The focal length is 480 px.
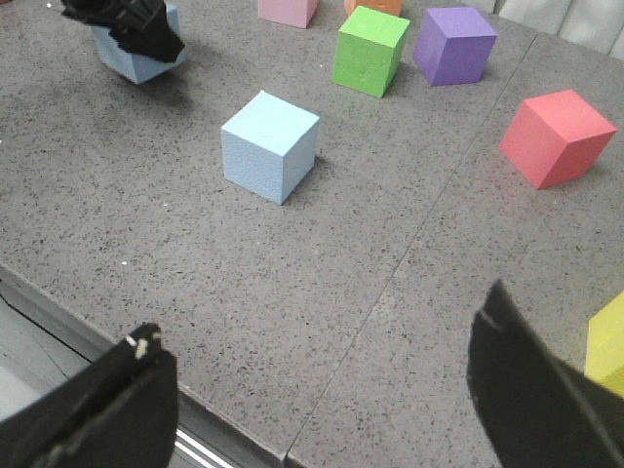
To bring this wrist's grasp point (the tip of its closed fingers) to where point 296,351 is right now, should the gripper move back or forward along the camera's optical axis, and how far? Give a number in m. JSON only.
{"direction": "forward", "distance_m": 0.218}

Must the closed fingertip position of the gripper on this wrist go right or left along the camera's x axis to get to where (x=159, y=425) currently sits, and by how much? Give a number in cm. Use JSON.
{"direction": "left", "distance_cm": 3.6}

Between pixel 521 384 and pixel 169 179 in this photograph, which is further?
pixel 169 179

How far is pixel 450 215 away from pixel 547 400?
14.16 inches

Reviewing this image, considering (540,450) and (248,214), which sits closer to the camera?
(540,450)

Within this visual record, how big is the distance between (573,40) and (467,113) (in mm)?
255

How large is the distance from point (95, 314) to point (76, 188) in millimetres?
125

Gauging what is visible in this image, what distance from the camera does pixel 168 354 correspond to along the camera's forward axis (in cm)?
11.2

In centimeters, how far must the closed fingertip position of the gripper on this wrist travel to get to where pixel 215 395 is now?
21.9

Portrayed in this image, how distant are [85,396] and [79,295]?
0.293m

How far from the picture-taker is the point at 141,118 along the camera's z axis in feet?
1.539

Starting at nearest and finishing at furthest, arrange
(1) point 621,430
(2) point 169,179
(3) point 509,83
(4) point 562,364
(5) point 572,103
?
1. (1) point 621,430
2. (4) point 562,364
3. (2) point 169,179
4. (5) point 572,103
5. (3) point 509,83

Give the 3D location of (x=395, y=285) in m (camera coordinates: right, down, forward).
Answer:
(0.068, 0.049, 0.376)

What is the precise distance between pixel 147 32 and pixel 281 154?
0.182m

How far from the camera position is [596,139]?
43.1 cm

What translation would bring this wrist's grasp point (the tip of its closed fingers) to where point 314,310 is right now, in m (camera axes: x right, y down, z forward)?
(0.001, 0.033, 0.240)

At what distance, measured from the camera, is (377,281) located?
377 mm

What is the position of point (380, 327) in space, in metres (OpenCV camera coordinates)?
(0.053, 0.077, 0.353)

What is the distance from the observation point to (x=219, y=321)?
0.343 m

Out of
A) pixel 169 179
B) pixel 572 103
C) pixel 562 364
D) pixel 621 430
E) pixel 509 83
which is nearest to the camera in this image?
pixel 621 430

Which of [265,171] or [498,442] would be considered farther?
[265,171]

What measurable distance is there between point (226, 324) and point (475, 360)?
0.255 meters

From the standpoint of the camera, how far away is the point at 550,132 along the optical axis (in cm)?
42.9

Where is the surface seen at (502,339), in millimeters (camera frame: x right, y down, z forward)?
(40, 24, 99)

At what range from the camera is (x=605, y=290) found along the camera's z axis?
1.293ft

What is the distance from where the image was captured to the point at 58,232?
0.377 metres

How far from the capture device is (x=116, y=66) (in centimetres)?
47.6
